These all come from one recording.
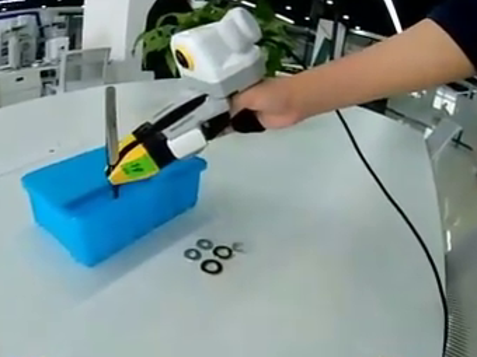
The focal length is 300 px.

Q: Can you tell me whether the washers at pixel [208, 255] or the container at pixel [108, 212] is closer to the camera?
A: The container
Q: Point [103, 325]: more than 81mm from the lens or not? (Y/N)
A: Y
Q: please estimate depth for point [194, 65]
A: Around 256mm
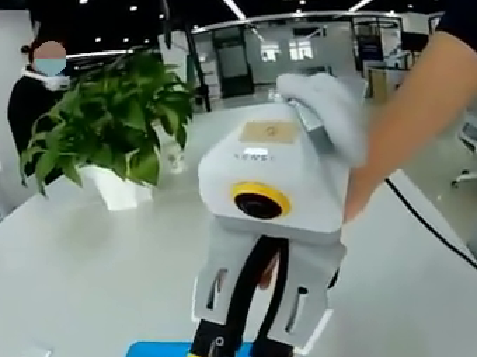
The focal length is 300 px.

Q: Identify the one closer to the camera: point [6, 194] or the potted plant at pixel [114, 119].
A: The potted plant at pixel [114, 119]
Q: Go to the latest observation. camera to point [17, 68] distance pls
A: Around 2441mm
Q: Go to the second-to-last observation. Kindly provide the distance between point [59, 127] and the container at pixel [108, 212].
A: Around 456mm
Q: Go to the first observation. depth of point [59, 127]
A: Around 551mm
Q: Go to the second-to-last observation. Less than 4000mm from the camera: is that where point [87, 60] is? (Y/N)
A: Y
